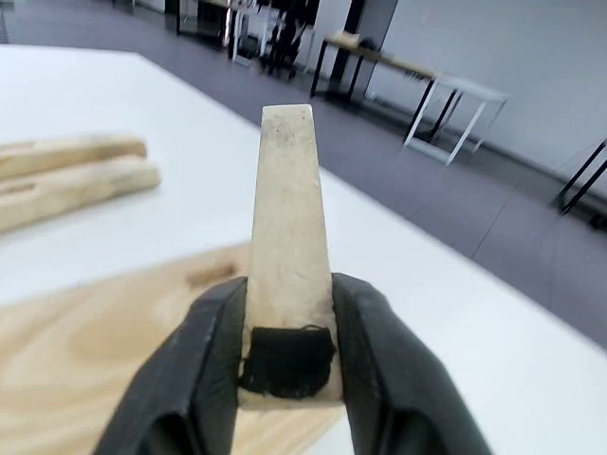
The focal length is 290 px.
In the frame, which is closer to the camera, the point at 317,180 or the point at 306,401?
the point at 306,401

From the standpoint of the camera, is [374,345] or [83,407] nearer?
[374,345]

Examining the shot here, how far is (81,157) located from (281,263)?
24.4cm

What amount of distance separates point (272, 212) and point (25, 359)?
13.3 cm

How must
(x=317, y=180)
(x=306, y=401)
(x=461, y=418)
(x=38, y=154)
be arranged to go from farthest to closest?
(x=38, y=154)
(x=317, y=180)
(x=306, y=401)
(x=461, y=418)

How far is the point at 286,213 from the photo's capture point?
4.24 inches

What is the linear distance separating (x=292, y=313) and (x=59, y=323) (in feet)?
0.435

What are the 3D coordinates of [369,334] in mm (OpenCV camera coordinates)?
(15, 19, 62)

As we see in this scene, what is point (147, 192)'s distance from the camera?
0.249 meters

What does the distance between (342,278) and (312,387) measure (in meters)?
0.031

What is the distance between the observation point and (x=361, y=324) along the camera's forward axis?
6.6 centimetres

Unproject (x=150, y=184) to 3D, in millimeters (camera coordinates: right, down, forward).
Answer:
(-133, -55, 255)

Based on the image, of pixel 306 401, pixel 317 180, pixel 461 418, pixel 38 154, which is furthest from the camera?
pixel 38 154

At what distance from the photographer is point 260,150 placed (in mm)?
128

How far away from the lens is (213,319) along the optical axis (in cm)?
6.8

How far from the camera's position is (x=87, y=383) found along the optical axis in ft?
0.421

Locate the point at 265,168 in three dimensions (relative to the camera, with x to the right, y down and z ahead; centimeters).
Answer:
(-1.5, -3.3, 12.1)

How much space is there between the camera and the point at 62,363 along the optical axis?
13.1 cm

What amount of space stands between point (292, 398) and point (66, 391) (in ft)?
0.380

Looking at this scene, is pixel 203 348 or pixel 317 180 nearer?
pixel 203 348

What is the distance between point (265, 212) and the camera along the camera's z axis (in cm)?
10.8

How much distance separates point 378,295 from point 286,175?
66mm

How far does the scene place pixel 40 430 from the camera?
11.3 centimetres
